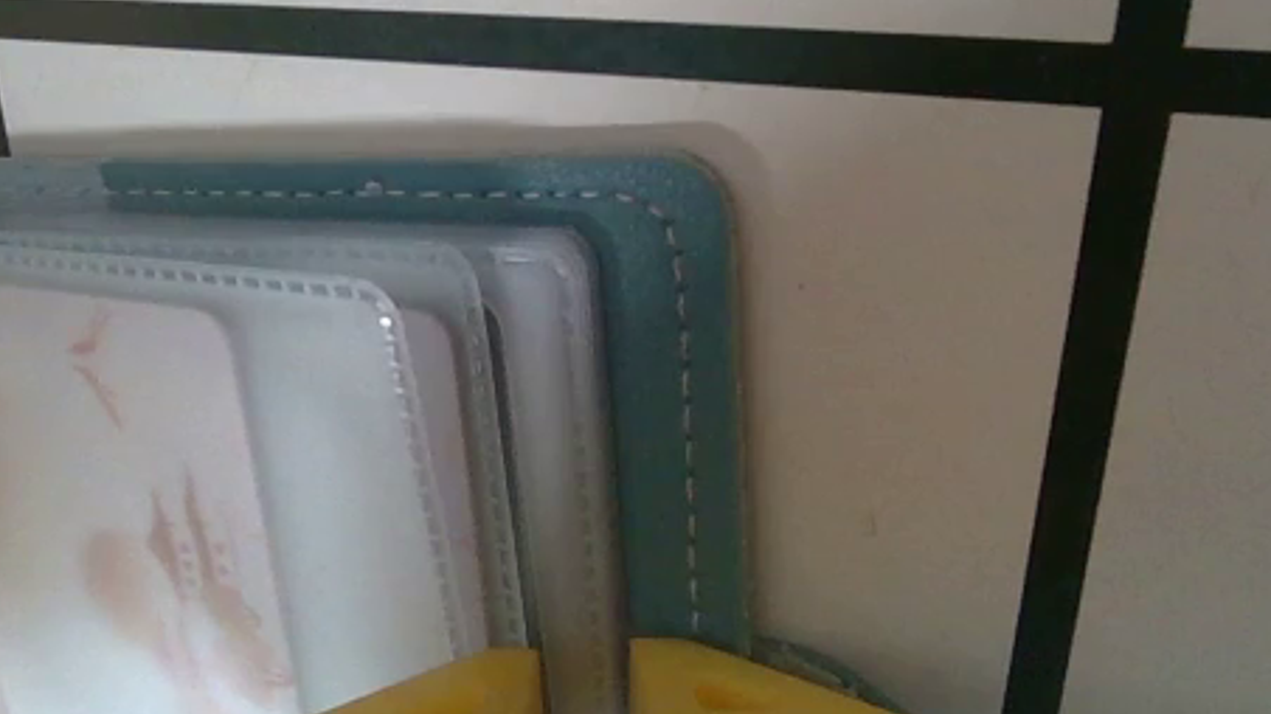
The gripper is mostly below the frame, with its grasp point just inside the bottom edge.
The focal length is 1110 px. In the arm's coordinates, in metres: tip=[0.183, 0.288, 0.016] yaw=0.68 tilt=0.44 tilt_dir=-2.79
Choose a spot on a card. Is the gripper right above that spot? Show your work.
Card: at (77, 434)
Going straight down, the gripper lands at: (586, 702)
Offset right in the image: about -0.048 m
Offset up in the image: about 0.019 m
Image right, in the arm's axes = (cos(yaw), sin(yaw)) = (cos(0.68), sin(0.68)) = (0.778, 0.629)
Image up, in the arm's axes = (-sin(yaw), cos(yaw)) = (-0.629, 0.778)
Move = offset right * image right + offset up * image up = -0.048 * (0.778, 0.629) + 0.019 * (-0.629, 0.778) = (-0.049, -0.015) m
Goal = tip + move = (0.183, 0.288) + (-0.049, -0.015) = (0.134, 0.273) m
Distance to move = sqrt((-0.049)^2 + (-0.015)^2) = 0.051 m
Lined up (within 0.02 m)? 0.051 >= 0.02, so no
